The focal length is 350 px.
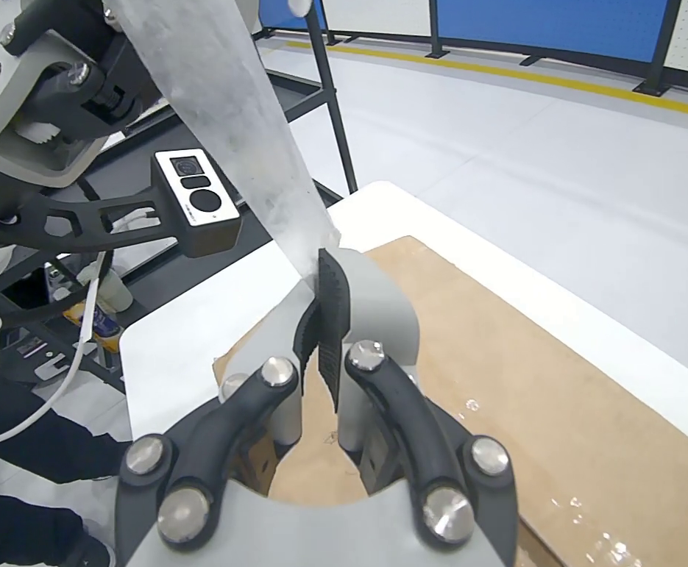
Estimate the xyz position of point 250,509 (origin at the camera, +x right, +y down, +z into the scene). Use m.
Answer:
(-0.016, 0.038, 0.060)

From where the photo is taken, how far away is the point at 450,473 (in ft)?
0.212

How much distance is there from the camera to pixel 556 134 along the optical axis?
1.666m

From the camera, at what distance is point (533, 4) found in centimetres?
195.8

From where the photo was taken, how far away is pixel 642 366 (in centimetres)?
39.2

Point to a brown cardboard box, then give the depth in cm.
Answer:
(536, 399), 23.6 cm

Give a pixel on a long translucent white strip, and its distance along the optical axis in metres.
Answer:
[224,90], 0.081 metres

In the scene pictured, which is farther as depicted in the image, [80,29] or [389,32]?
[389,32]

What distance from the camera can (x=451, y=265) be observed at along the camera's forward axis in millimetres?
336

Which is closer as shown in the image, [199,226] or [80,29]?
[80,29]

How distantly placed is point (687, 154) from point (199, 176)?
198.9 cm

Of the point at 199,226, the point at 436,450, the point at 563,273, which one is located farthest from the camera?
the point at 563,273

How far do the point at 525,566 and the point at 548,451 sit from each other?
0.059 meters

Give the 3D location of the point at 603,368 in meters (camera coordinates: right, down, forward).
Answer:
(0.289, 0.098, 0.402)

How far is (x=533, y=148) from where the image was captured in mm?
1627

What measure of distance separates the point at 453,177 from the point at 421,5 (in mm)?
1852

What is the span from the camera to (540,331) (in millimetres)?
275

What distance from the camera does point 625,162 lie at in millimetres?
1443

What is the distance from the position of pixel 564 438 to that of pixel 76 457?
1070 millimetres
